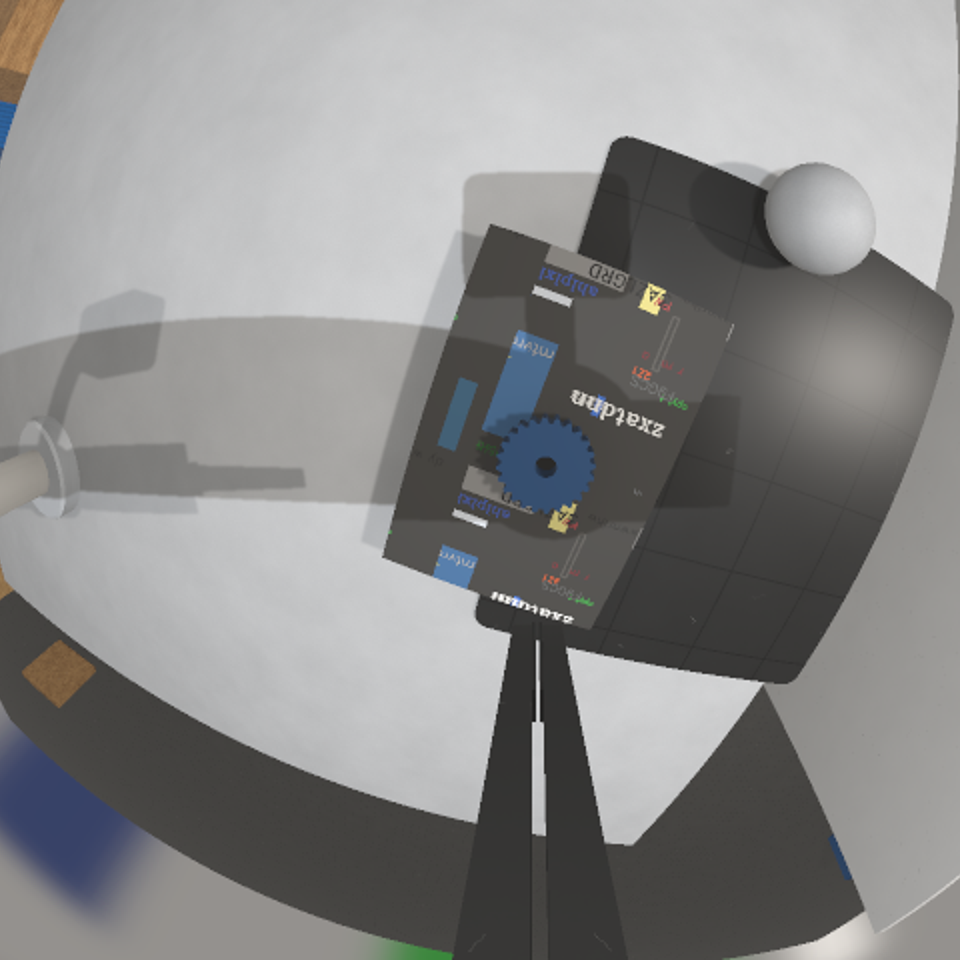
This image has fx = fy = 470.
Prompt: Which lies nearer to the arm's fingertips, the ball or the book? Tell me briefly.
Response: It's the book.

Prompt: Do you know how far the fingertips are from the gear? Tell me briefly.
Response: 10.7 centimeters, roughly.

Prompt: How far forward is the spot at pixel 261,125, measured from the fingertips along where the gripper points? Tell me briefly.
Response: About 14.4 centimeters along the axis.

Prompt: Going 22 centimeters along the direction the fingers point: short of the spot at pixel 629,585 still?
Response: nope

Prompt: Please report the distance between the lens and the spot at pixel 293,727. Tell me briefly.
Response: About 32.8 centimeters from the camera.

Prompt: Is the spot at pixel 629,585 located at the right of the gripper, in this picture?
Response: yep

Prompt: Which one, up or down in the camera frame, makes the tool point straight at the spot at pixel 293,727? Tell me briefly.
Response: Down, as the camera sees it.

